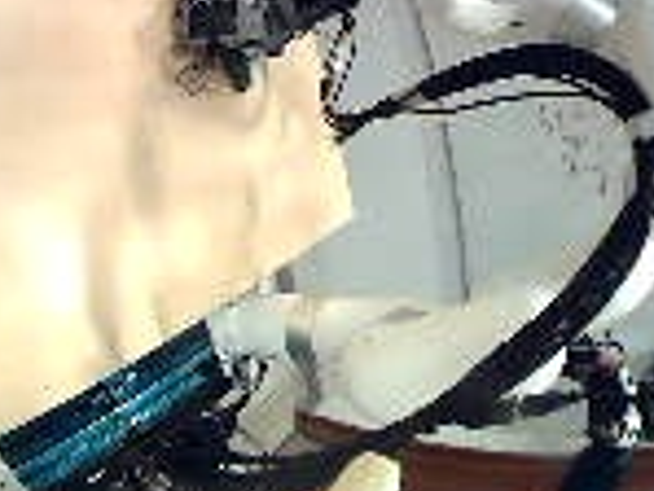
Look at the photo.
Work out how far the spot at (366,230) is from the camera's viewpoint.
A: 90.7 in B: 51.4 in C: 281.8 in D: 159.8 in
B: 51.4 in
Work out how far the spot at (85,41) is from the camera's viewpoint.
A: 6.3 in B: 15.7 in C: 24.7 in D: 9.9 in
D: 9.9 in
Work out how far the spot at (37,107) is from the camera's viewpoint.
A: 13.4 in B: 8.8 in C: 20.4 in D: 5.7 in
B: 8.8 in
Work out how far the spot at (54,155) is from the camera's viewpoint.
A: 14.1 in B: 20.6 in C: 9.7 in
C: 9.7 in
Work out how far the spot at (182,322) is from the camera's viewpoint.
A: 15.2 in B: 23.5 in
A: 15.2 in
